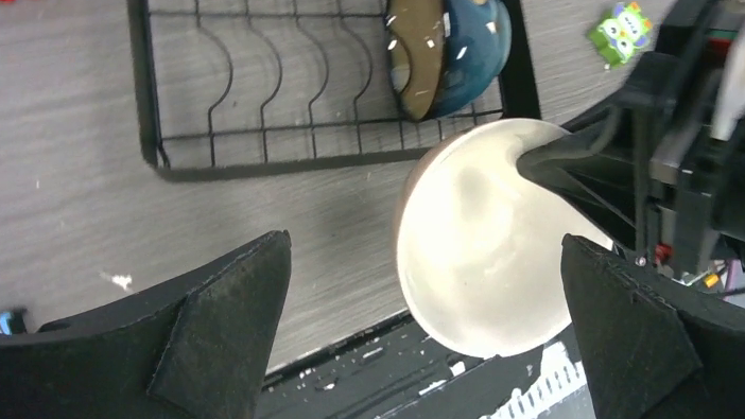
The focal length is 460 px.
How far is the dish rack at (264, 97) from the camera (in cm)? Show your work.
Physical size: about 28.8 cm
Edges: (134, 61), (524, 26)
Apparent size = sqrt((524 - 134)^2 + (61 - 26)^2) = 392 px
Depth = focal length * physical size / apparent size = 460 * 28.8 / 392 = 33.8 cm
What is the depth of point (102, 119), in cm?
31.7
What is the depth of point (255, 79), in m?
0.358
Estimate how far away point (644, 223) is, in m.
0.182
